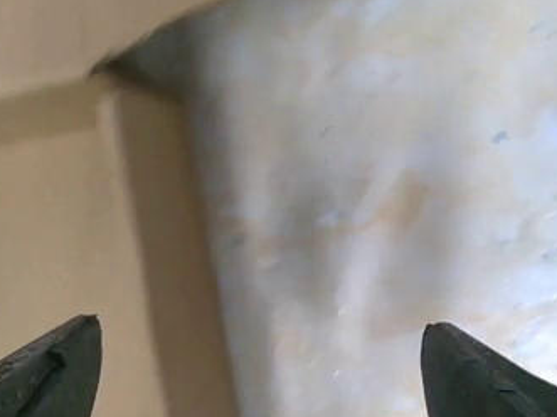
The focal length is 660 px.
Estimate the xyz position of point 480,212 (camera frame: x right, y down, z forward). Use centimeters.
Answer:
(6.7, 0.2, 22.1)

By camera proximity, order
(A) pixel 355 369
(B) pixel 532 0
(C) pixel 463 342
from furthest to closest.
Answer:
(A) pixel 355 369 → (B) pixel 532 0 → (C) pixel 463 342

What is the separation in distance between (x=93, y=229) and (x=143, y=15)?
101 millimetres

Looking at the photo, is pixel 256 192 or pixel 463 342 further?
pixel 256 192

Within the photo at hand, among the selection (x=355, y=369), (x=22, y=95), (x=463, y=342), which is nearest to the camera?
(x=463, y=342)

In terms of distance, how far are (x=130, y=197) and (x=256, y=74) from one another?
2.94 inches

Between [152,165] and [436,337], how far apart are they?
0.102 m

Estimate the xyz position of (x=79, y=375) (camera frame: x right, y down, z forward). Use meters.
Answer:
(-0.041, 0.034, 0.132)

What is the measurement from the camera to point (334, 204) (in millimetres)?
231

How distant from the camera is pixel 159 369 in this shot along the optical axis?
0.609 ft

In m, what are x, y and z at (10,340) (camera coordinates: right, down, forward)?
(-0.110, 0.054, 0.265)

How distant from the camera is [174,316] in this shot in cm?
20.1

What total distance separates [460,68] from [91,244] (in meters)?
0.148

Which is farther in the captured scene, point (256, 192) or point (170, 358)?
point (256, 192)

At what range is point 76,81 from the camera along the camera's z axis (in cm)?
18.2

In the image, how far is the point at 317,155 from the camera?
0.231 meters

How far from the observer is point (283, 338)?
24.0cm

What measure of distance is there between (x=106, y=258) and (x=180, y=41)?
8.5 cm

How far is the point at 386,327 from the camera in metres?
0.231

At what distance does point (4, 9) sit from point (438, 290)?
6.38 inches

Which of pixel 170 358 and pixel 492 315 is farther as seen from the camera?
pixel 492 315

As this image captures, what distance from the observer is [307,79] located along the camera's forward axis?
0.753 ft

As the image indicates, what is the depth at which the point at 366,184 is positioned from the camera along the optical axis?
22.8 cm
